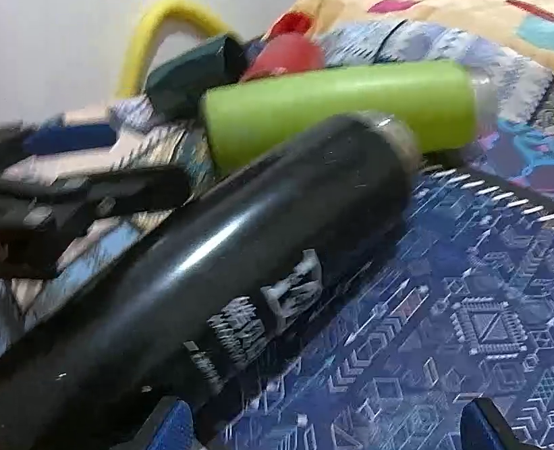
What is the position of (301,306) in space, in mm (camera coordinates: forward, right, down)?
(153, 9, 30)

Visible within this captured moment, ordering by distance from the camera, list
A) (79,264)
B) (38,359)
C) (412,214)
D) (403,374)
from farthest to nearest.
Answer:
(79,264) > (412,214) > (403,374) > (38,359)

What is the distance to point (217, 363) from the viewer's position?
0.130m

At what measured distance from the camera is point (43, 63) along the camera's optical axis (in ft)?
3.457

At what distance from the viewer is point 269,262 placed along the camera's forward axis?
141 millimetres

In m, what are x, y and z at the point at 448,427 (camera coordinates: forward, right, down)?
(0.128, 0.061, 0.071)

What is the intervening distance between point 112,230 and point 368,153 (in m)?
0.175

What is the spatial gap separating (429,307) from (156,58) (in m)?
1.400

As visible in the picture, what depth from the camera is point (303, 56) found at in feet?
1.030

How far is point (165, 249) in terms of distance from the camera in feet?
0.444

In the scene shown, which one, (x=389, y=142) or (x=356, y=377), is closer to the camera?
(x=356, y=377)

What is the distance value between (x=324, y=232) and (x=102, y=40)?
1.311m

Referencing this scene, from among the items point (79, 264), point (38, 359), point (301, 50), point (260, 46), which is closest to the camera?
point (38, 359)

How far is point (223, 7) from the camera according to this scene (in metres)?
1.410

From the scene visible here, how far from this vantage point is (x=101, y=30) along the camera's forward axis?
1.141 meters

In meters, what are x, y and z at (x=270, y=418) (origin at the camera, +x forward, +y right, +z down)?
(0.143, -0.003, 0.071)

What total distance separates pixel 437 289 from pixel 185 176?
11.8cm

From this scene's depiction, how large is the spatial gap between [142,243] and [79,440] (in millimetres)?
70

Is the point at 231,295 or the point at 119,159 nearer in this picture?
the point at 231,295

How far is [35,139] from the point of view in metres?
0.206

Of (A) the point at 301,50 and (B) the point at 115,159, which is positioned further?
(B) the point at 115,159

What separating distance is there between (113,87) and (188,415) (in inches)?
53.55

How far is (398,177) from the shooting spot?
176mm
